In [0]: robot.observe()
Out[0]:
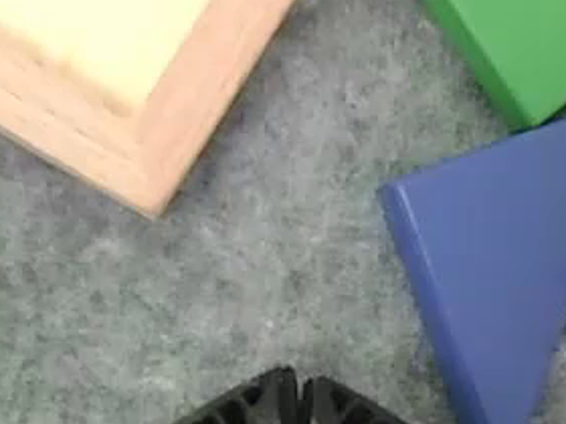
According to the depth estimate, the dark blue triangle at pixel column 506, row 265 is 13.7 cm from the camera.
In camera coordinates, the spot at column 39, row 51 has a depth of 13.5 cm.
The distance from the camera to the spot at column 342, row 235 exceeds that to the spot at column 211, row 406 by 2.3 cm.
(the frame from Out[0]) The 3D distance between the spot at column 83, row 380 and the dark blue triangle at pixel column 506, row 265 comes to 6.5 cm.
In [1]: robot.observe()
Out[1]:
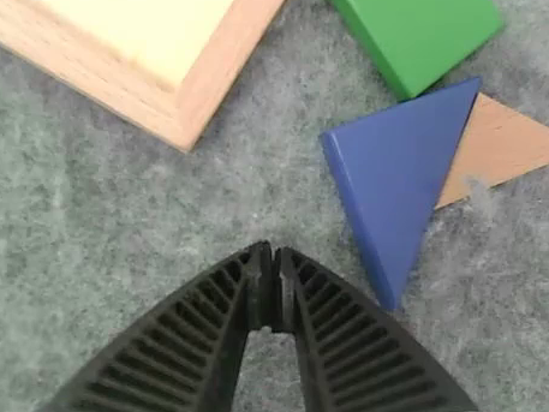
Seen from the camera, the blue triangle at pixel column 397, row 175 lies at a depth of 13.6 cm.
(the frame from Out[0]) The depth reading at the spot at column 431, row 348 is 14.2 cm.
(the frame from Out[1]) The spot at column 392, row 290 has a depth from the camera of 13.6 cm.
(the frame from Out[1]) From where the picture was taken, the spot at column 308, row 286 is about 11.6 cm away.
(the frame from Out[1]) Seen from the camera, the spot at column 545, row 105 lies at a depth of 15.0 cm.
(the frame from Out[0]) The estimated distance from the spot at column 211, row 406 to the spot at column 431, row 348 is 4.0 cm.
